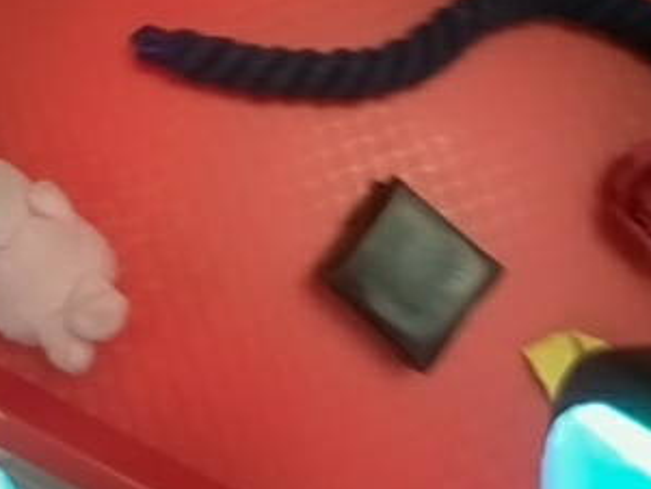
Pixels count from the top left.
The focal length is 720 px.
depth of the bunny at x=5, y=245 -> Roughly 19.6 cm.
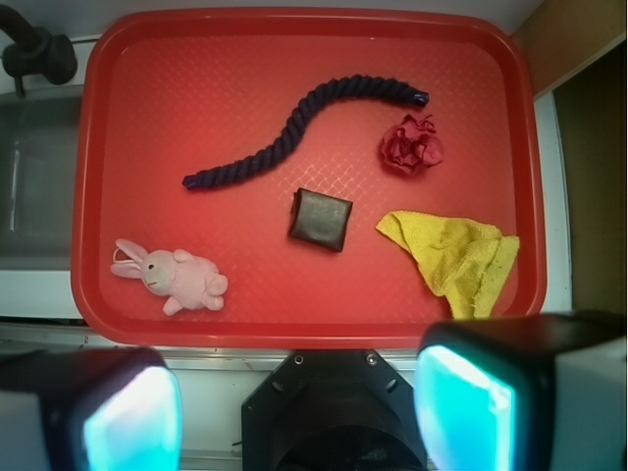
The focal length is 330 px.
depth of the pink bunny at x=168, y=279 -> Roughly 23.3 cm.
